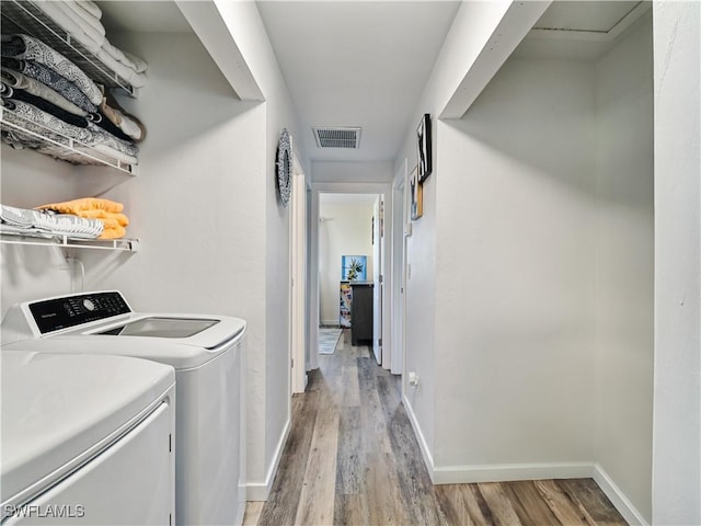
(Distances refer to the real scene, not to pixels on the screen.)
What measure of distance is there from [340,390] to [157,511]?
96.3 inches

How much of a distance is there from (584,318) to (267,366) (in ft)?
5.58

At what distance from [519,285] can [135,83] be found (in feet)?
6.96

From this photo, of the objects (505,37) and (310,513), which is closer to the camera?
(505,37)

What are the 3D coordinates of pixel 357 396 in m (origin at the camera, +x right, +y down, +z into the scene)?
(0.06, 1.19, 2.97)

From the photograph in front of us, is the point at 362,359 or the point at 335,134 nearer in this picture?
the point at 335,134

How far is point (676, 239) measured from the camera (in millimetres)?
465

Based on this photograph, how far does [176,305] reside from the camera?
1578 millimetres

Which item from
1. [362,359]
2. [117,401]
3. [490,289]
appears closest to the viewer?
[117,401]

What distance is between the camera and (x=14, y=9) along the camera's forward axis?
3.50 feet

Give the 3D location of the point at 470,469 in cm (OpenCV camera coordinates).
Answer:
(64, 111, 178)

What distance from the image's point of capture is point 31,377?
0.71 metres

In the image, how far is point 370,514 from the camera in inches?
61.7

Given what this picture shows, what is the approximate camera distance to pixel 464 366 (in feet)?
5.86

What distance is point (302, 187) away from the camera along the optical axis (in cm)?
292

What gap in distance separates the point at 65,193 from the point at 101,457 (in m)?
1.40

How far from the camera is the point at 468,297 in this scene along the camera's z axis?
178 cm

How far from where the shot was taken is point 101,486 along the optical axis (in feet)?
1.91

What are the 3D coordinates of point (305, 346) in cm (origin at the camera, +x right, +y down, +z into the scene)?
(-45, 83, 328)

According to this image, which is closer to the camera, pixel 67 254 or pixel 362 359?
pixel 67 254

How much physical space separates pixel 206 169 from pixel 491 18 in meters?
1.30

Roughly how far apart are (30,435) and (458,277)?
1.66m

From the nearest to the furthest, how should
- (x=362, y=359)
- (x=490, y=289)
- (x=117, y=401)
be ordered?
(x=117, y=401) → (x=490, y=289) → (x=362, y=359)
